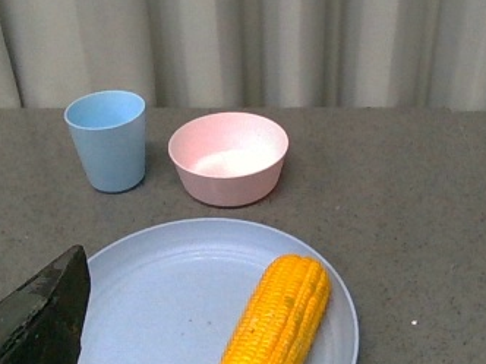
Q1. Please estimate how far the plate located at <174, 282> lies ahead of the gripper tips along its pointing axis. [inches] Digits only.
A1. 10.5

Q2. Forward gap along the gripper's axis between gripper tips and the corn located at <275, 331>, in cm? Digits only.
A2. 18.2

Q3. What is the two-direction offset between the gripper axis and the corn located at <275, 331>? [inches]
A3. left 0.2, down 9.0

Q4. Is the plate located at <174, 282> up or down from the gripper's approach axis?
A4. down

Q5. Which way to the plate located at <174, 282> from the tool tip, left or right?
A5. left

